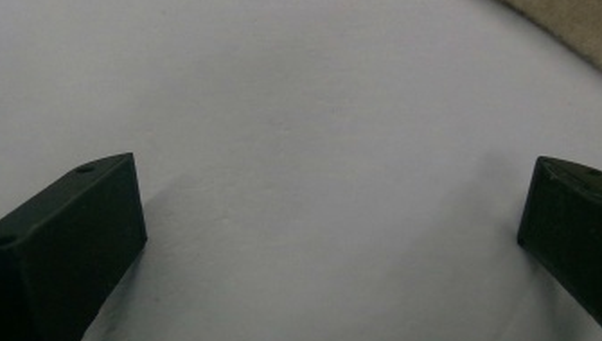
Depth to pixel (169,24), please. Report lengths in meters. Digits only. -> 0.127
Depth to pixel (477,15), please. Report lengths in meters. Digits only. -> 0.130
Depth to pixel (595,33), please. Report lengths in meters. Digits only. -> 0.124
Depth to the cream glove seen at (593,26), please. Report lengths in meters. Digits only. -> 0.124
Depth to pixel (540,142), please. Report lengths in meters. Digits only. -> 0.109
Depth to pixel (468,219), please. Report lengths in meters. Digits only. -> 0.099
